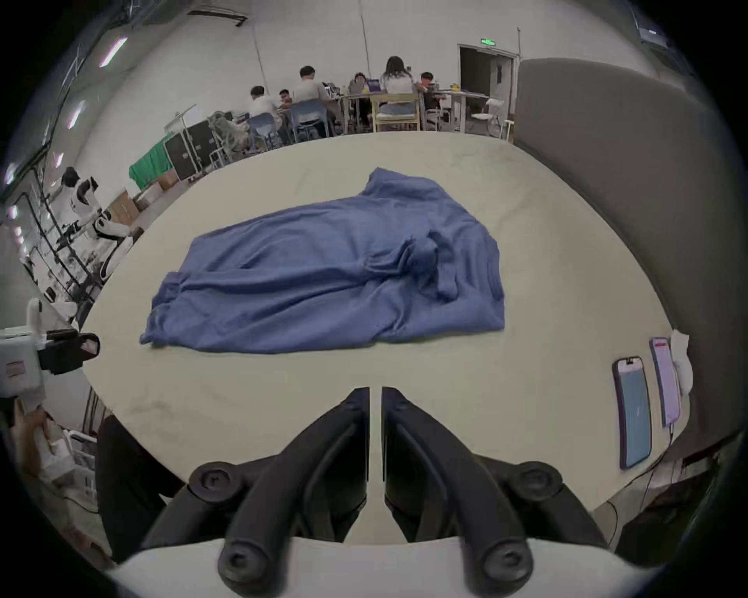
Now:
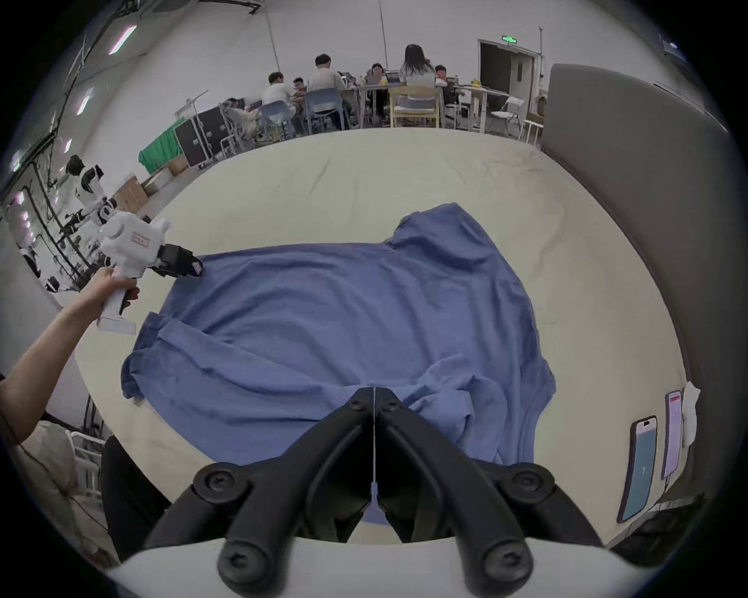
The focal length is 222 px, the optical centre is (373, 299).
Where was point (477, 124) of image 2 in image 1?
[458, 127]
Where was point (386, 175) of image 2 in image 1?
[365, 171]
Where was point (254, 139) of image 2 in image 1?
[242, 151]
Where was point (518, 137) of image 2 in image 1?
[497, 136]
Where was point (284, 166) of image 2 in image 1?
[274, 170]
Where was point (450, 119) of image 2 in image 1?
[432, 124]
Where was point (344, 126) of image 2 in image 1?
[328, 135]
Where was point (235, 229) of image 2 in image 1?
[231, 222]
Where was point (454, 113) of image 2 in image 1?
[435, 118]
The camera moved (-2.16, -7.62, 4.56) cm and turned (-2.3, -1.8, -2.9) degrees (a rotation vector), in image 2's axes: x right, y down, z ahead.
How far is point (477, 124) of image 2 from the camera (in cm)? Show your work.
Match in image 1: (458, 127)
Lens distortion: too large to triangulate
Depth by eye ≈ 280.7 cm
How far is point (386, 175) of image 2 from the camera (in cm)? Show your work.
Match in image 1: (365, 171)
Lens distortion: too large to triangulate
Depth by eye ≈ 52.5 cm
